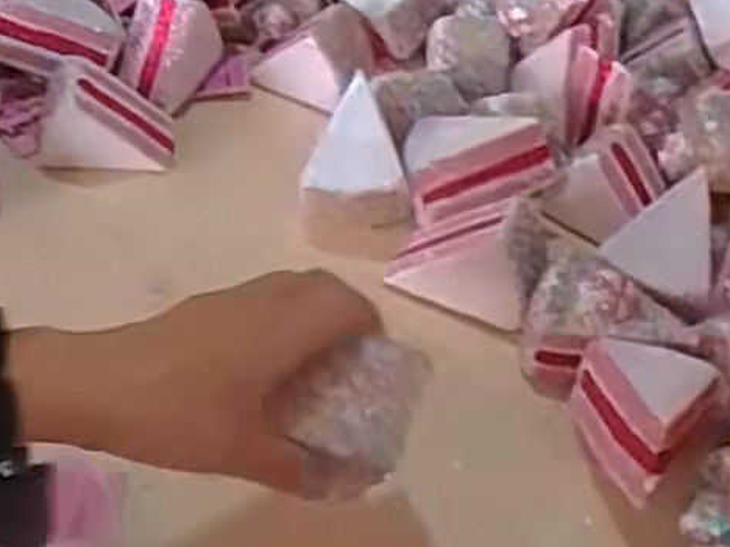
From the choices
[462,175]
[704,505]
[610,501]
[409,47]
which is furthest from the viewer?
[409,47]

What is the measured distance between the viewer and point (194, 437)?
1.392 feet

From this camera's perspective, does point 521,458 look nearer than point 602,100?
Yes

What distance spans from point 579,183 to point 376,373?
298mm

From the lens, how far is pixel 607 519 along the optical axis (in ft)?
1.92

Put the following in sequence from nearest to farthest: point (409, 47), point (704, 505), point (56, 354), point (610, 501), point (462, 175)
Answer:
1. point (56, 354)
2. point (704, 505)
3. point (610, 501)
4. point (462, 175)
5. point (409, 47)

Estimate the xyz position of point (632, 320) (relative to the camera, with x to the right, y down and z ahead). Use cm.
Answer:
(14.7, 2.5, 58.9)

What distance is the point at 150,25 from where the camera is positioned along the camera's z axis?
30.03 inches

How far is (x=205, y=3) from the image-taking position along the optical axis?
0.79 meters

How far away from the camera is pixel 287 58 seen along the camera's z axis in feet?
2.52

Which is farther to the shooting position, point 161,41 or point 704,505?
point 161,41

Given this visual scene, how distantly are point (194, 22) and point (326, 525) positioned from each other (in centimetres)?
41.0

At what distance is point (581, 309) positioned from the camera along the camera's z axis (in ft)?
1.96

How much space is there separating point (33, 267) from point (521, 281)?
1.076 feet

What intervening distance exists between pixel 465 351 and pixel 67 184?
301 mm

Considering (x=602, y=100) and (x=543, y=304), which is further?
(x=602, y=100)

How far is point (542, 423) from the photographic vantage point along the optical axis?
0.61m

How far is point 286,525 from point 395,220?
23.7cm

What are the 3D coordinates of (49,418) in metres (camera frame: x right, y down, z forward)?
(-0.126, 0.058, 0.413)

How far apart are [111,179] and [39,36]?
130 millimetres

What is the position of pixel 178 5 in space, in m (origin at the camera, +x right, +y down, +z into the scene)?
(-0.140, -0.202, 0.767)

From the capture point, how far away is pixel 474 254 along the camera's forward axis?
62.9 cm

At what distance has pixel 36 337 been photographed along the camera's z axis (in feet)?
1.38
